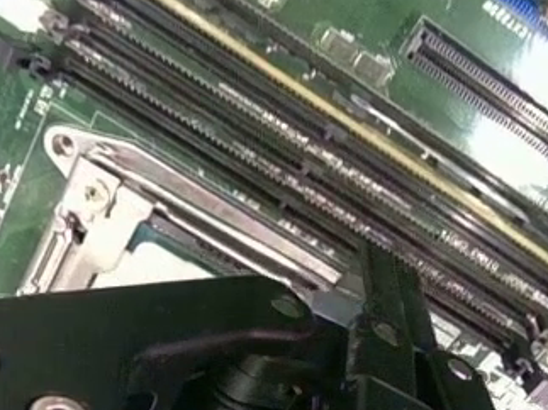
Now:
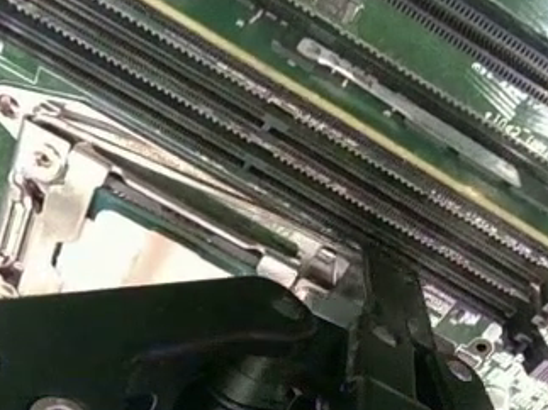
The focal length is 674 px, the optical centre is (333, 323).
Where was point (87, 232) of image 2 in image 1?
[124, 264]
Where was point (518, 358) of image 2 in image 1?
[517, 381]
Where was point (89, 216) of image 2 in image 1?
[128, 248]
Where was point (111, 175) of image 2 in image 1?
[154, 211]
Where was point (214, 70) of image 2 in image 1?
[259, 121]
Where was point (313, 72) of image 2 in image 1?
[365, 119]
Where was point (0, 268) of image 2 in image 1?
hidden
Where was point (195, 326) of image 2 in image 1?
on the gripper
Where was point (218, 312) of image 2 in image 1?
on the gripper
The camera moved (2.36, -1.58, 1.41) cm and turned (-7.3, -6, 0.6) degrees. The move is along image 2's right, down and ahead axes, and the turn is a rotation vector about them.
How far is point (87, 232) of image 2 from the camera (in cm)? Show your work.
Same point in image 1: (124, 264)
Lens distortion: small
Without the rotation = (124, 264) rotated by (7.3, 6, -0.6) degrees = (195, 181)
Parallax in x = 195 - 87 = 108 px
Pixels from centre = 195 - 333 = -138 px
Depth = (focal length × move right - pixels from centre × move ahead) / parallax = (674 × 2.36 - (-138) × 1.41) / 108 = (1590.64 - (-194.58)) / 108 = 1785.22 / 108 = 16.5 cm
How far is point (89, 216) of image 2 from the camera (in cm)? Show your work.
Same point in image 1: (128, 248)
Lens distortion: small
Without the rotation = (128, 248) rotated by (7.3, 6, -0.6) degrees = (198, 164)
Parallax in x = 198 - 89 = 109 px
Pixels from centre = 198 - 333 = -135 px
Depth = (focal length × move right - pixels from centre × move ahead) / parallax = (674 × 2.36 - (-135) × 1.41) / 109 = (1590.64 - (-190.35)) / 109 = 1780.99 / 109 = 16.3 cm
